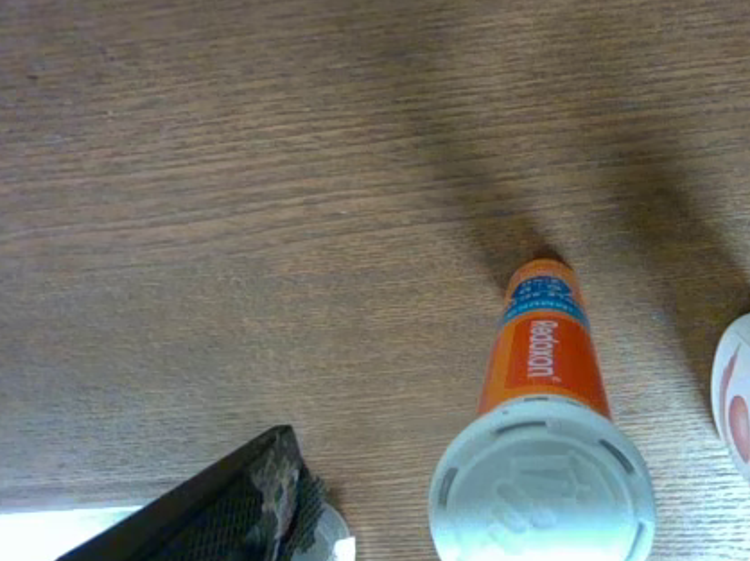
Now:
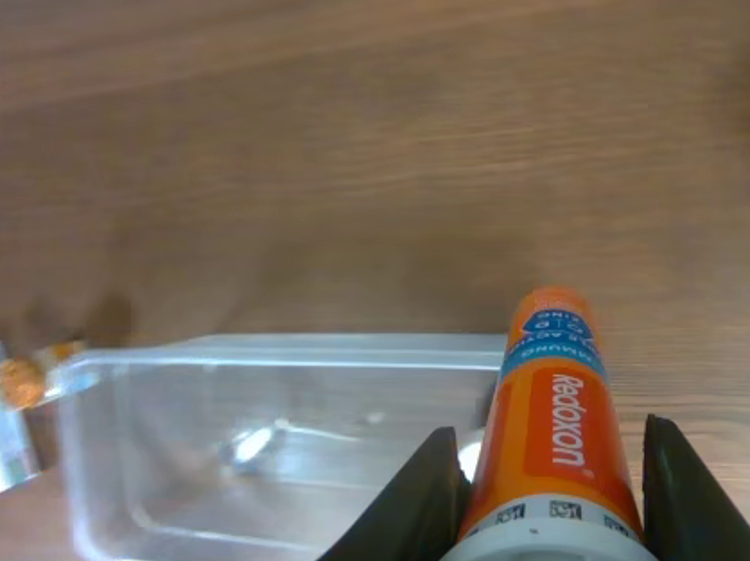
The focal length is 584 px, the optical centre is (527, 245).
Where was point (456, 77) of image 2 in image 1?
[75, 79]
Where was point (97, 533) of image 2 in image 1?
out of view
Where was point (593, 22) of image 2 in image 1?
out of view
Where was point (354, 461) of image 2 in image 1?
out of view
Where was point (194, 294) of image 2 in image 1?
out of view
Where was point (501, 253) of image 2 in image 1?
[195, 373]
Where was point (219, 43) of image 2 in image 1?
out of view
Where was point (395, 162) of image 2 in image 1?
out of view
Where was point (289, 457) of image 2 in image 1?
out of view
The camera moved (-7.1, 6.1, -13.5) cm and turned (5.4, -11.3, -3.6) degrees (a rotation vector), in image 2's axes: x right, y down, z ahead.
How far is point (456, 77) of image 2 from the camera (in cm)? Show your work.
Match in image 1: (75, 79)
Lens distortion: small
With the camera's turn undone = (75, 79) rotated by (-5.4, 11.3, 3.6) degrees = (252, 132)
Parallax in x = 252 - 456 = -204 px
Pixels from centre = 252 - 527 = -275 px
Depth = (focal length * move right - pixels from centre * move ahead) / parallax = (584 * (-7.1) - (-275) * (-13.5)) / (-204) = (-4146.4 - 3712.5) / (-204) = -7858.9 / (-204) = 38.5 cm
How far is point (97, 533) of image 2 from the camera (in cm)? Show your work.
Match in image 1: out of view, so can't triangulate
Depth ≈ 35.9 cm
